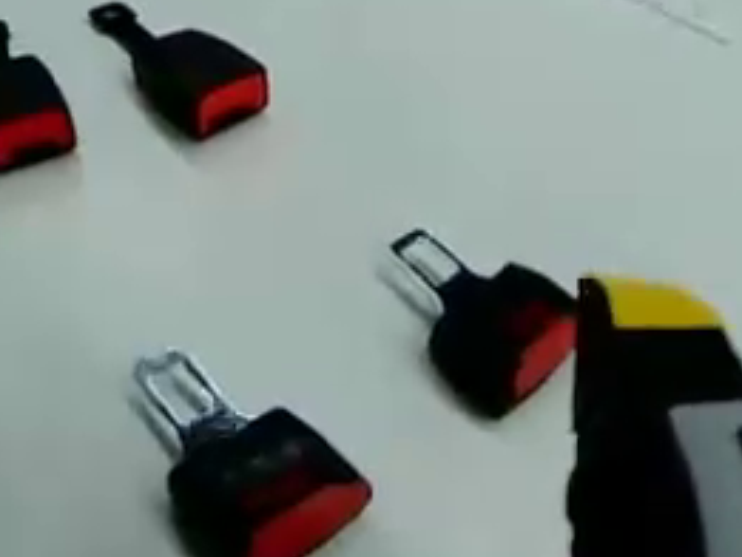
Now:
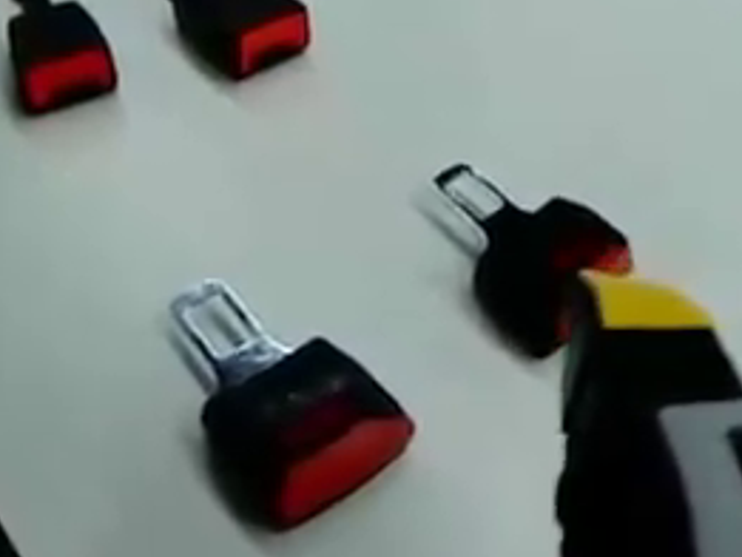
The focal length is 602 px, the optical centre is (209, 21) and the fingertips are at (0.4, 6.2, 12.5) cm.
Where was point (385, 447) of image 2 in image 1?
[344, 510]
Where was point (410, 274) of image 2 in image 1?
[368, 340]
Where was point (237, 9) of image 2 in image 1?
[195, 71]
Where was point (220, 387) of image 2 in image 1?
[185, 452]
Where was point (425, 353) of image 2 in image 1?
[382, 419]
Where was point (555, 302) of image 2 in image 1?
[511, 366]
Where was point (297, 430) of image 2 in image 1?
[260, 493]
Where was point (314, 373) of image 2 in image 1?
[275, 440]
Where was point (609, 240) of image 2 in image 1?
[562, 304]
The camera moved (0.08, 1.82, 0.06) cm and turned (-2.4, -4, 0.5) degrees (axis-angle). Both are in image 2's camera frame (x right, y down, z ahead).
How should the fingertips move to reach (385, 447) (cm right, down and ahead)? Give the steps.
Match in image 1: (344, 510)
Lens distortion: too large to triangulate
Depth by eye ≈ 13.1 cm
Right of the camera ≈ 4.9 cm
Down from the camera ≈ 11.8 cm
From the fingertips = (right, down, depth) − fingertips = (4.9, 11.8, 13.1) − (0.4, 6.2, 12.5) = (4.5, 5.6, 0.6) cm
Would closing now pinch that exact spot? no
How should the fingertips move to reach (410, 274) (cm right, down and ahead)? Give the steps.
Match in image 1: (368, 340)
Lens distortion: too large to triangulate
Depth by eye ≈ 20.2 cm
Right of the camera ≈ 7.5 cm
Down from the camera ≈ 9.5 cm
From the fingertips = (right, down, depth) − fingertips = (7.5, 9.5, 20.2) − (0.4, 6.2, 12.5) = (7.1, 3.3, 7.7) cm
Would closing now pinch that exact spot? no
